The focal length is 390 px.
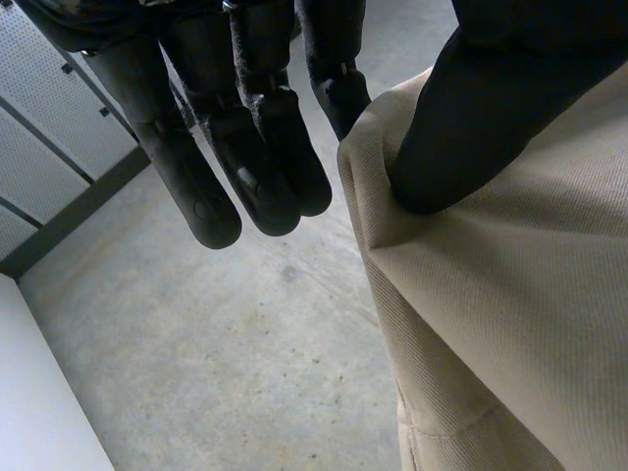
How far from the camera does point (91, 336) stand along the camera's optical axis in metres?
1.006

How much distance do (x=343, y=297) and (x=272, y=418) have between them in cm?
28.7

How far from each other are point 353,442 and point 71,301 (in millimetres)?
890

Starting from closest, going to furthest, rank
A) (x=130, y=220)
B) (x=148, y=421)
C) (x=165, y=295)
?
1. (x=148, y=421)
2. (x=165, y=295)
3. (x=130, y=220)

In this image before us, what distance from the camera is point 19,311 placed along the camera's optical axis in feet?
3.466

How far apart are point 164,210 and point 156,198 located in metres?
0.073

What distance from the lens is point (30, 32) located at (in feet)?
3.195

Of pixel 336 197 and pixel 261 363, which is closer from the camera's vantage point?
pixel 261 363

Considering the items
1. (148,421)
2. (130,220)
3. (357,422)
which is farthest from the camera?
(130,220)

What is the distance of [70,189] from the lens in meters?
1.231

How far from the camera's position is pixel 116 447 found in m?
0.812

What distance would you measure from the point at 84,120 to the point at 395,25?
3.651ft

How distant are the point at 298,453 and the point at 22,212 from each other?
1.083 m

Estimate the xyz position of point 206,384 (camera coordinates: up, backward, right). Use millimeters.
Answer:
(-319, -841, -237)

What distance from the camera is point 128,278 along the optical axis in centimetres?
109.1

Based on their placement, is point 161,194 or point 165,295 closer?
point 165,295

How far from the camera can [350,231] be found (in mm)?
946

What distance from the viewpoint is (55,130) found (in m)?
1.117

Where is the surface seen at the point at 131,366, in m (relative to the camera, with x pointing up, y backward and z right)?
(-0.308, -0.922, -0.441)

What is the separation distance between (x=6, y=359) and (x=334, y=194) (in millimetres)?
840

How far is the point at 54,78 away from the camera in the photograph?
1057mm

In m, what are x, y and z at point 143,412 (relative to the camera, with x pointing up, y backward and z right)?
(-0.385, -0.847, -0.379)

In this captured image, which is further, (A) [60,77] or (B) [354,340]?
(A) [60,77]
